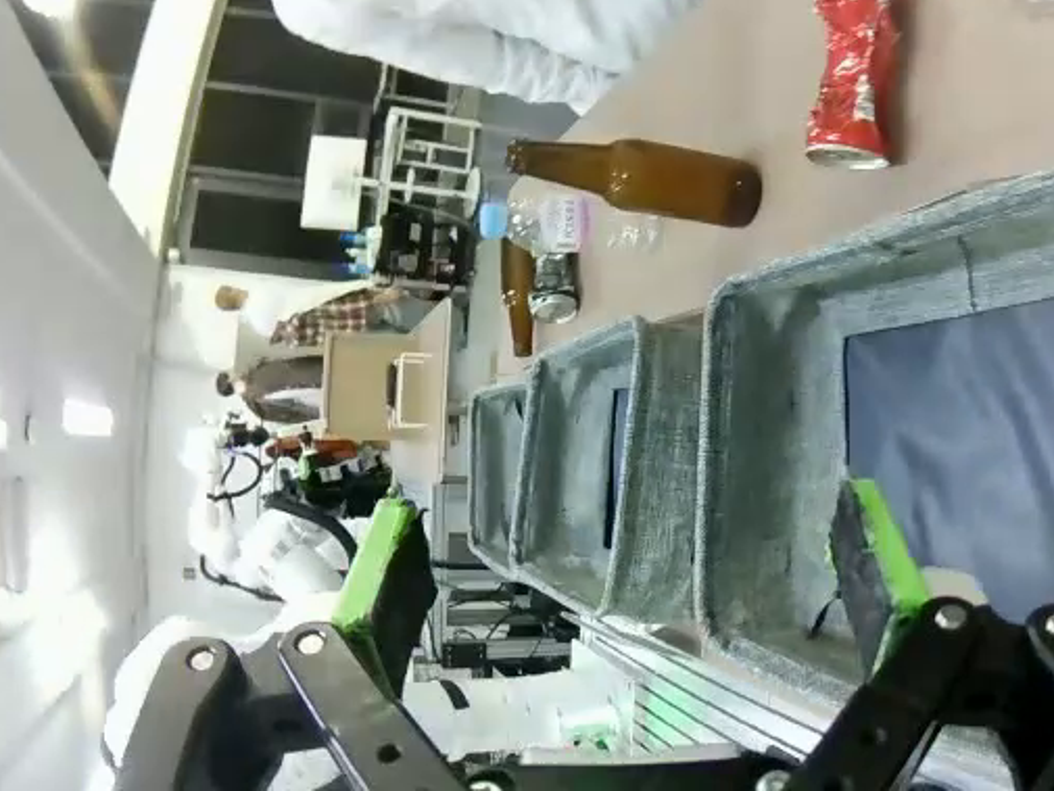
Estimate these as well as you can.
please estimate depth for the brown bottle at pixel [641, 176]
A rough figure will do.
52cm
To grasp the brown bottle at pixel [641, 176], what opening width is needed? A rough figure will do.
5cm
